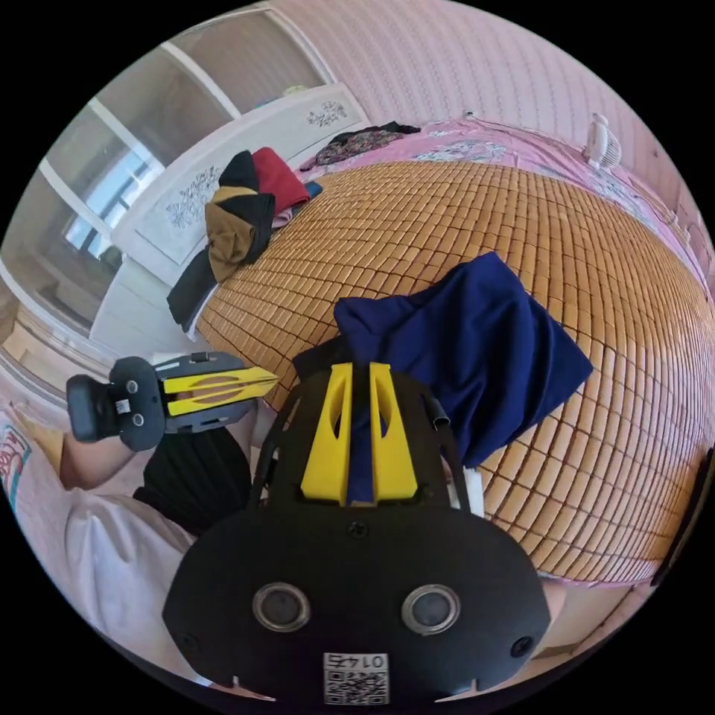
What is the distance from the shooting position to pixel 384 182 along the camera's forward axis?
1.472 ft

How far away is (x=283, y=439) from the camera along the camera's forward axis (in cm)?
7.4

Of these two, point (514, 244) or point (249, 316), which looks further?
point (249, 316)

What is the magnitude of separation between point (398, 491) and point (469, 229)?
0.394 meters

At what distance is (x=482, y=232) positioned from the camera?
0.272 metres

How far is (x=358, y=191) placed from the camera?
0.470 metres

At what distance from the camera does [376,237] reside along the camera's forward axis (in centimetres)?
35.3

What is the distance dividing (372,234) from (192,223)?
920 millimetres

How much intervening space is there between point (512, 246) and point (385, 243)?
217mm

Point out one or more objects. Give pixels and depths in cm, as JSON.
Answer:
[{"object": "mat", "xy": [522, 223], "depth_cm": 24.7}]

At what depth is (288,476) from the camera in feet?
0.201

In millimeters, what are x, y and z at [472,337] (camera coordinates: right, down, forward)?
(107, -25, 180)

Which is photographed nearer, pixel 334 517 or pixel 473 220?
pixel 334 517

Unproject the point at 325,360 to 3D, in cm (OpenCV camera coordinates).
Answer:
(-4.5, -0.5, 27.3)

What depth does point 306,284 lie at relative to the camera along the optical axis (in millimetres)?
371

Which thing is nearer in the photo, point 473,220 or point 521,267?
point 521,267

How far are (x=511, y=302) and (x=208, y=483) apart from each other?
442 mm

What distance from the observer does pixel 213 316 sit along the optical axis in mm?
501
